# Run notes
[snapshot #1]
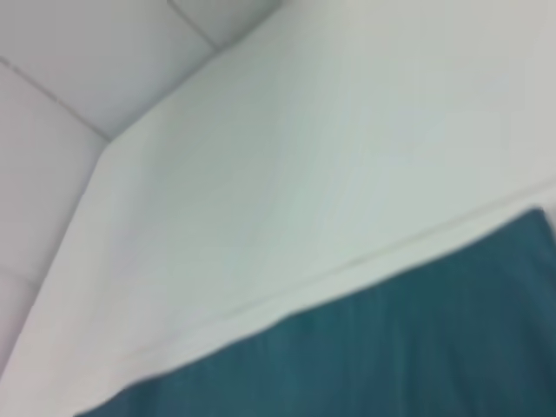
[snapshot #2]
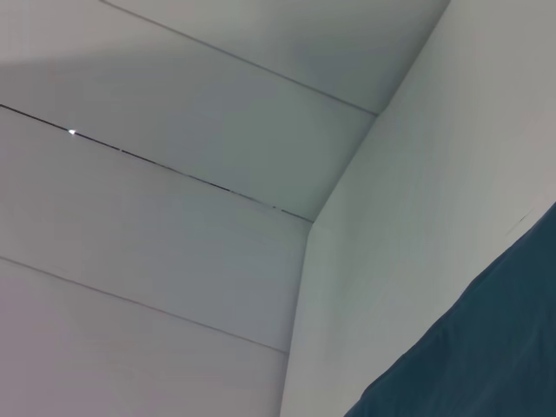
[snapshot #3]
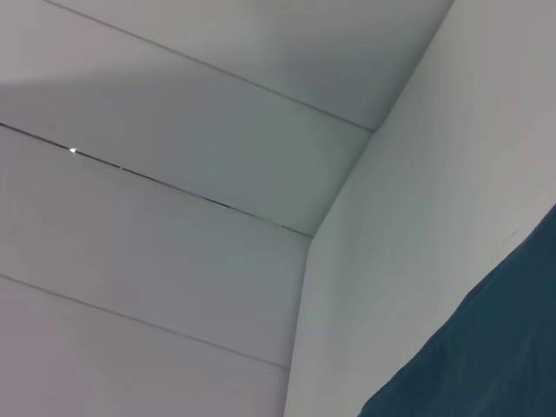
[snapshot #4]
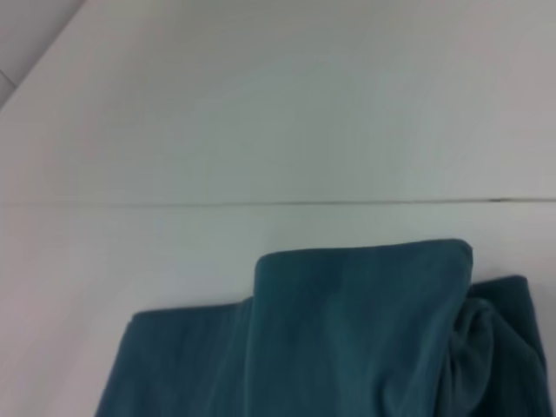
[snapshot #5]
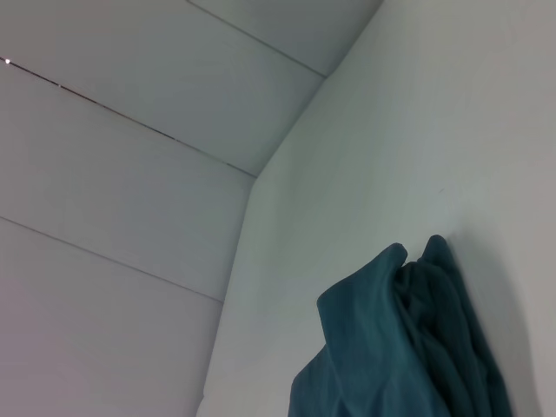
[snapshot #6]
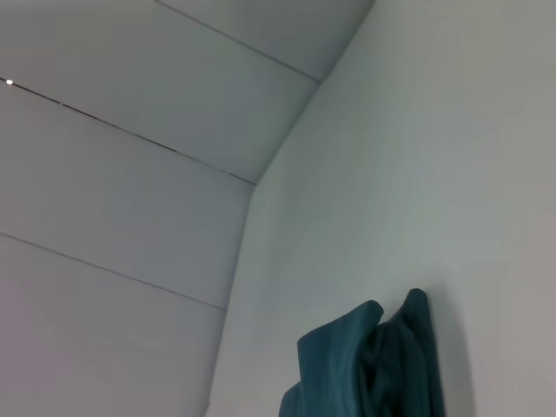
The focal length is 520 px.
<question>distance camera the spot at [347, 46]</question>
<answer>106.1cm</answer>
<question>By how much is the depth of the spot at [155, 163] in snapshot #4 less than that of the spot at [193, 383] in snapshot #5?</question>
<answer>53.9cm</answer>
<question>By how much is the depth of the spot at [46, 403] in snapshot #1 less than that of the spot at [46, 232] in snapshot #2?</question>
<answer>46.2cm</answer>
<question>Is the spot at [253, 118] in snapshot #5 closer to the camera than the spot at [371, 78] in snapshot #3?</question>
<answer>No</answer>
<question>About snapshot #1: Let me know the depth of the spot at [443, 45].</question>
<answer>51.4cm</answer>
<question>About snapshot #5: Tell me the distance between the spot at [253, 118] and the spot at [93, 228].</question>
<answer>43.6cm</answer>
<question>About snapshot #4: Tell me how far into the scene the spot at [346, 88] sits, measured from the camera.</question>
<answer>45.6cm</answer>
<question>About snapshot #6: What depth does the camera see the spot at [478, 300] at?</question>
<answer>39.2cm</answer>
